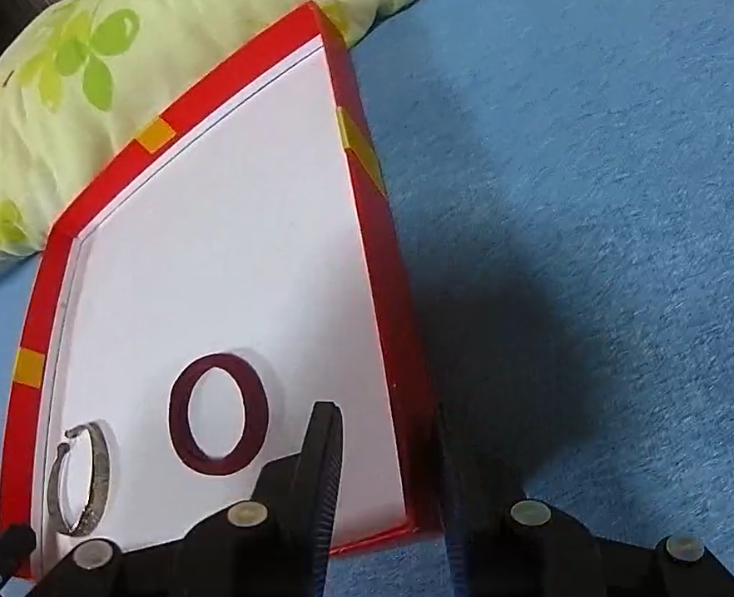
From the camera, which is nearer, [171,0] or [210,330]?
[210,330]

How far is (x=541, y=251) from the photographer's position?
0.154m

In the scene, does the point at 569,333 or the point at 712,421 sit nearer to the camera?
the point at 712,421

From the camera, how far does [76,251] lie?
0.353 meters

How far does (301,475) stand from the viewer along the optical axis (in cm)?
9.6

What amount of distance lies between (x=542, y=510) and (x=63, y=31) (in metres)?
0.415

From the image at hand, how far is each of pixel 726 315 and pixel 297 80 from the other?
0.240 meters

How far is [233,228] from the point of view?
236 mm

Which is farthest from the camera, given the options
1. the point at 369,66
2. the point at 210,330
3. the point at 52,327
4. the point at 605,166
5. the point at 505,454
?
the point at 52,327

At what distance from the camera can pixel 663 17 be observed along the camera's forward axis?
0.166 metres

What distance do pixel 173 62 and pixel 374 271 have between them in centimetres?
22.9

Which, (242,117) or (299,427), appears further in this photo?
(242,117)

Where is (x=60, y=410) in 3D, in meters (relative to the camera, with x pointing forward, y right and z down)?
(0.270, -0.189, 0.070)

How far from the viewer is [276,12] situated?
258 mm

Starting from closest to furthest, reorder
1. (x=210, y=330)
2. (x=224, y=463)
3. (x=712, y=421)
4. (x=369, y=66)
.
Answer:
(x=712, y=421), (x=224, y=463), (x=210, y=330), (x=369, y=66)

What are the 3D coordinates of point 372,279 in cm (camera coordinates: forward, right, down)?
(14.7, 0.2, -0.5)

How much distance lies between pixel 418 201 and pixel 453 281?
0.133 feet

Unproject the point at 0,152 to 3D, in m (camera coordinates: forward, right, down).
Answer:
(0.341, -0.313, -0.121)

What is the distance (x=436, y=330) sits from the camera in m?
0.161

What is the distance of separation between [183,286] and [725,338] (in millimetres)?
225

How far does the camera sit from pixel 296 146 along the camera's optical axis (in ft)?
0.775

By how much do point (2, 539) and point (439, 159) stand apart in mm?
284

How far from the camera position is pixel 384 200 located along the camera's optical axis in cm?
19.2
